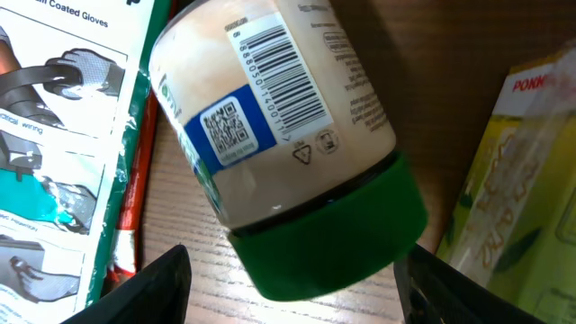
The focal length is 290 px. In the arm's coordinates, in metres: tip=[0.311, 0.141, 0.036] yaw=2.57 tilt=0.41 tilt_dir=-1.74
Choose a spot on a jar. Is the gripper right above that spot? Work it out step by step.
Jar: at (263, 86)
Spot straight below the gripper: (284, 268)
Error right in the picture ≈ -0.003 m
Error up in the picture ≈ 0.054 m
Picture right, in the arm's axes = (cos(yaw), sin(yaw)) = (cos(2.57), sin(2.57)) = (-0.841, 0.541)
Picture up, in the arm's axes = (-sin(yaw), cos(yaw)) = (-0.541, -0.841)
Move = error right * picture right + error up * picture up = -0.003 * (-0.841, 0.541) + 0.054 * (-0.541, -0.841) = (-0.027, -0.047) m
New position = tip + move = (0.311, 0.141) + (-0.027, -0.047) = (0.284, 0.094) m
Distance to move = sqrt((-0.027)^2 + (-0.047)^2) = 0.054 m
Lined up (within 0.02 m)? 0.054 >= 0.02, so no
